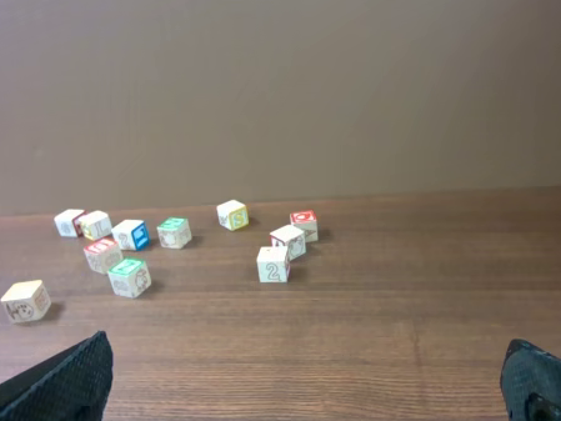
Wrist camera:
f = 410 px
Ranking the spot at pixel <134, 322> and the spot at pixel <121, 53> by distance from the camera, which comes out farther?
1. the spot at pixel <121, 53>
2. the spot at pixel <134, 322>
1. the spot at pixel <121, 53>
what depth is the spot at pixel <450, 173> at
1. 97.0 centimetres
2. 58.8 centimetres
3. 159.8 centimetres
2. 58.8 centimetres
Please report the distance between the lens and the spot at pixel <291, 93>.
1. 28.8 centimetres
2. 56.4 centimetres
2. 56.4 centimetres
